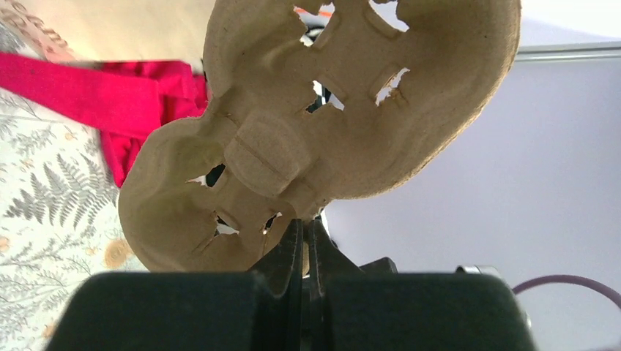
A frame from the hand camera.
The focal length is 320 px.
Depth difference? pixel (578, 79) vs. pixel (343, 129). Use centimeters. A rough figure will do.
Answer: 61 centimeters.
Tell me the distance from the viewpoint to pixel (536, 18). Use centimeters. A rough figure will do.
Answer: 65 centimeters.
Compared with pixel (65, 262), is pixel (532, 139) closer to the camera?
Answer: No.
What's the depth to pixel (384, 117) in centimeters? A rough figure will do.
Answer: 12 centimeters.
I'm wondering how far pixel (578, 79) is from pixel (343, 129). Use centimeters. A rough figure will do.
Answer: 89 centimeters.
